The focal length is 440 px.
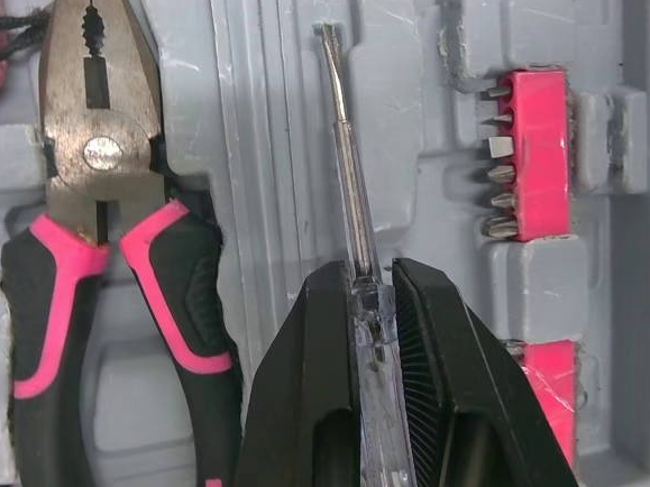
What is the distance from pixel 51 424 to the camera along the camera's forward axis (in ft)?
0.35

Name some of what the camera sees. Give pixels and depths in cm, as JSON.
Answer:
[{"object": "screwdriver", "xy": [347, 162], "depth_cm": 10.9}]

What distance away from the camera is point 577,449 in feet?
0.50

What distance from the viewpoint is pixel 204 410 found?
10.9cm

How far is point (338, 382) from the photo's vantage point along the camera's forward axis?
62 millimetres

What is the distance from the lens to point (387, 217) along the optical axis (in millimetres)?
118

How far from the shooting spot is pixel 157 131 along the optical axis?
0.10 metres

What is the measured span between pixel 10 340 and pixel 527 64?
149 mm

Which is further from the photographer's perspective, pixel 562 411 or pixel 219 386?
pixel 562 411

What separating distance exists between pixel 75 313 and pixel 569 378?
0.448ft

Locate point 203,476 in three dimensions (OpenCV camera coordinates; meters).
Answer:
(-0.030, 0.058, 0.111)

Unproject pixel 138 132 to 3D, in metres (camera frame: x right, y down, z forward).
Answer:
(-0.043, -0.025, 0.102)

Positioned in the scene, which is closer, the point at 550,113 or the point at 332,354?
the point at 332,354

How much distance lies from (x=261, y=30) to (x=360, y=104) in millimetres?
30

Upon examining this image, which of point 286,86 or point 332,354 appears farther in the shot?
point 286,86

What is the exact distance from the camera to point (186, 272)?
0.11m

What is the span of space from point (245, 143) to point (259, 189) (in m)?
0.01

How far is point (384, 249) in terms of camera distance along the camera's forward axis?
122 millimetres
